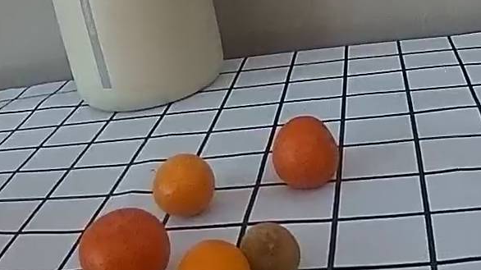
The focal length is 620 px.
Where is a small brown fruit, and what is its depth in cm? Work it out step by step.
Location: (269, 245)
Edges: (249, 263), (296, 241)
Span in pixels = √((296 − 249)² + (263 − 241)²) = 52 px
Actual span ≈ 2.2 cm
Depth = focal length × actual span / span in pixels = 620 × 2.2 / 52 = 26.2 cm
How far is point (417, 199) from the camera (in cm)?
29.8
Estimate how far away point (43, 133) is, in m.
0.495
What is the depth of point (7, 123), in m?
0.536
